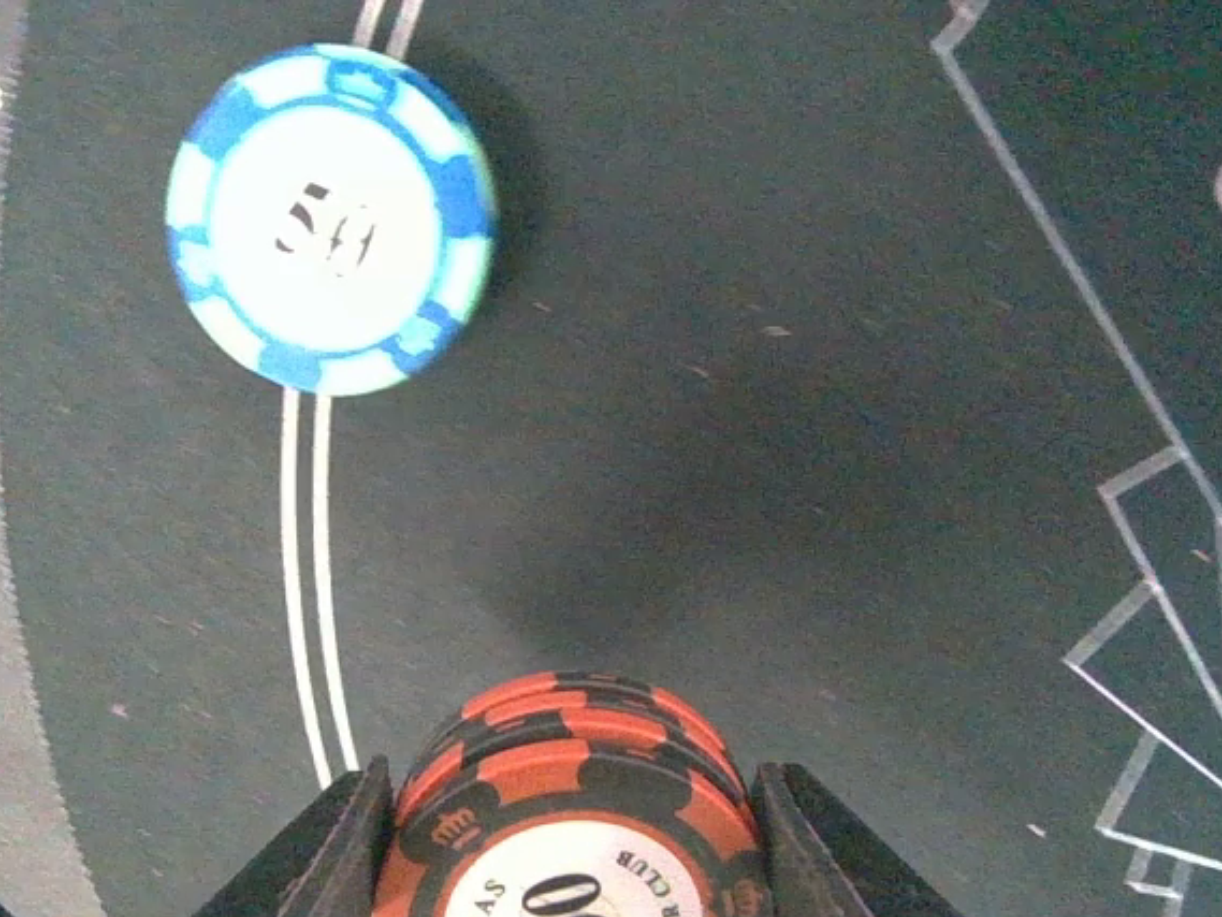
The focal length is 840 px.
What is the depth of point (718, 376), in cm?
11.9
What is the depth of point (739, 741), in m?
0.131
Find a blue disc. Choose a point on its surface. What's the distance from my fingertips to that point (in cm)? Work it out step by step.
Where the fingertips would meet: at (569, 810), depth ≈ 9.6 cm
Blue disc: at (331, 213), depth ≈ 10.2 cm
Ahead = object depth - fingertip depth = 10.2 - 9.6 = 0.6 cm
Right of the fingertips ≈ -2.9 cm
Down from the fingertips ≈ -7.0 cm
Distance = √(ahead² + right² + down²) = √(0.6² + (-2.9)² + (-7.0)²) = 7.6 cm
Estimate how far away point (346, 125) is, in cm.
10.0
